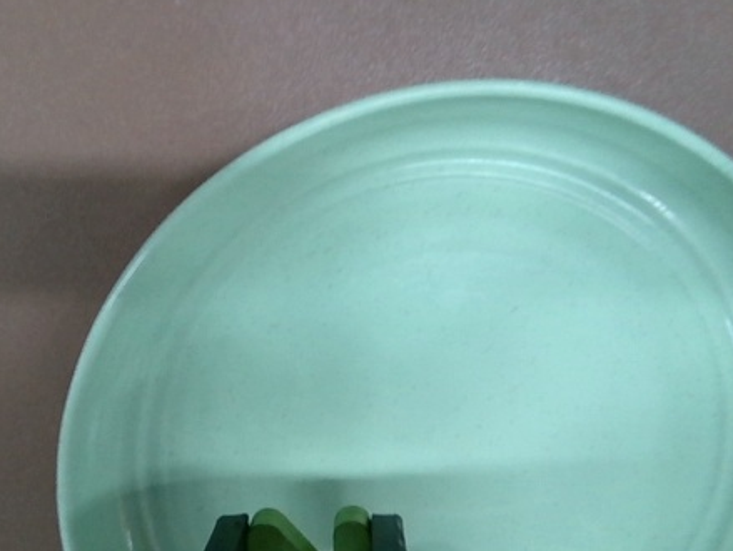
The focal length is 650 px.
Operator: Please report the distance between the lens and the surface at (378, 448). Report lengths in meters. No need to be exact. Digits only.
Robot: 0.17
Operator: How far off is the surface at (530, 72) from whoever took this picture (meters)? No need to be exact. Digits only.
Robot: 0.16
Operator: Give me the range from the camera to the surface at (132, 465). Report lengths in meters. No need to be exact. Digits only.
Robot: 0.16
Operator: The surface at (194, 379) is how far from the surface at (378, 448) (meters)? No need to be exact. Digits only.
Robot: 0.05
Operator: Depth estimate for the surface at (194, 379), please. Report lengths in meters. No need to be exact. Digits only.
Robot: 0.16
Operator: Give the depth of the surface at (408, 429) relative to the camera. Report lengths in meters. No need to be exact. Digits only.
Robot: 0.17
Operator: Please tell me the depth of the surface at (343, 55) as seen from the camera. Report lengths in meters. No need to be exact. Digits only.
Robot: 0.16
